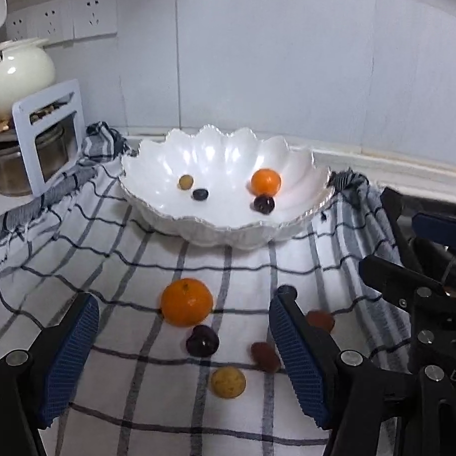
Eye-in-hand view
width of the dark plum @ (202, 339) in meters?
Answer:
0.028 meters.
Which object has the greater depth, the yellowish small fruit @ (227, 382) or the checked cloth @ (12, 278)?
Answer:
The checked cloth.
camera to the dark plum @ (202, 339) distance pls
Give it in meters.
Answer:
0.243 meters.
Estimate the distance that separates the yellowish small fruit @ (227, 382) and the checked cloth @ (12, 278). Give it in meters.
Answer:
0.270 meters.
